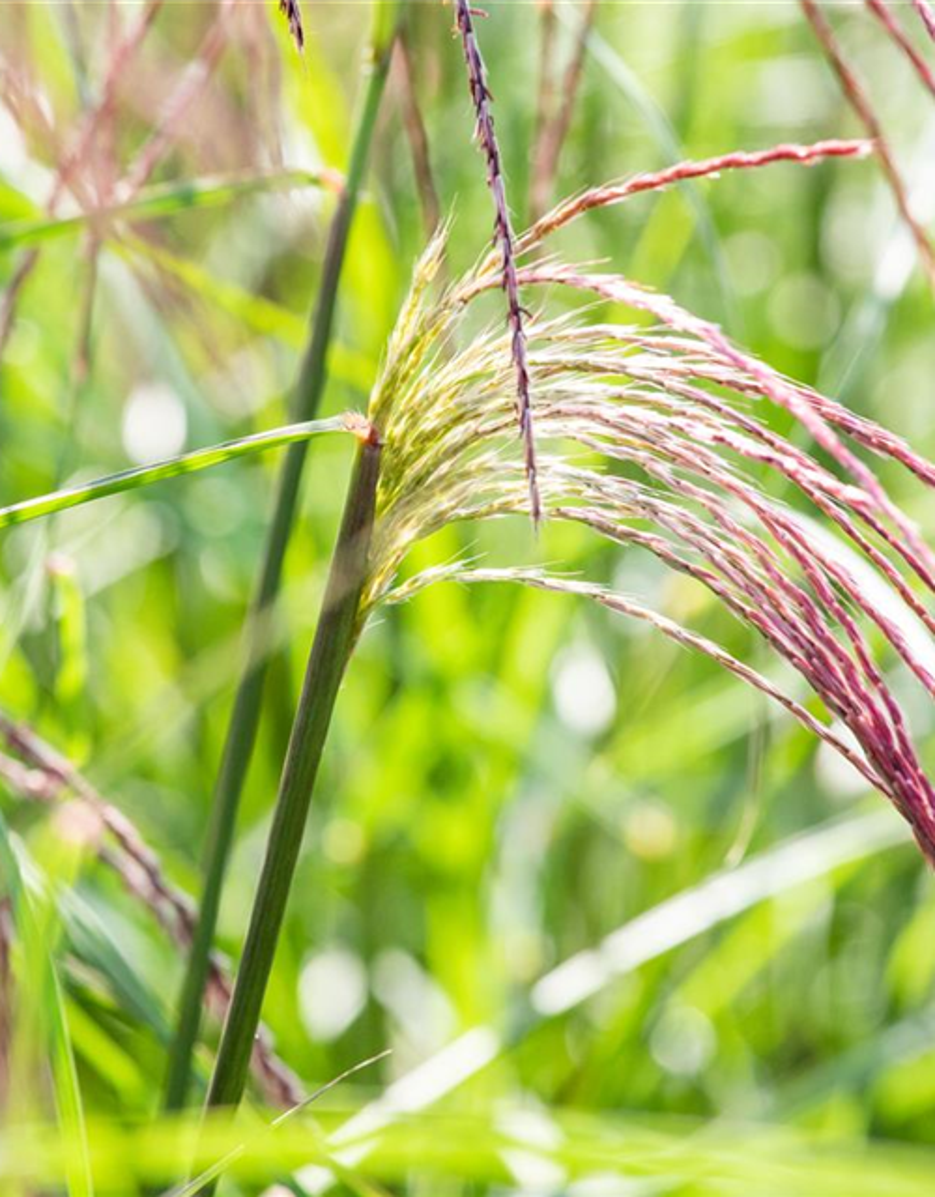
How much depth separates the thick green stem at (270, 576) from the spot at (2, 17) (cm)? -> Around 8.2 cm.
Let me check the distance from the grass sheath at (302, 771) to the spot at (915, 792). (Unit: cm) -> Around 11.0 cm.
Give the depth of the grass sheath at (302, 771) relative to the camera. (Unit: cm) -> Around 40.9 cm.
What is the true 3D distance from the thick green stem at (270, 576) to the spot at (2, 17) (cm)? -> Around 18.2 cm.
Report the point-to-point distance between the spot at (634, 423) and the spot at (793, 644). (Unit: cm) -> Around 4.7 cm.
the camera and the spot at (915, 792) more than 90 cm apart? (yes/no) -> No.
How far into the scene is the spot at (634, 423), counting from the camera (cm)? -> Around 38.8 cm.
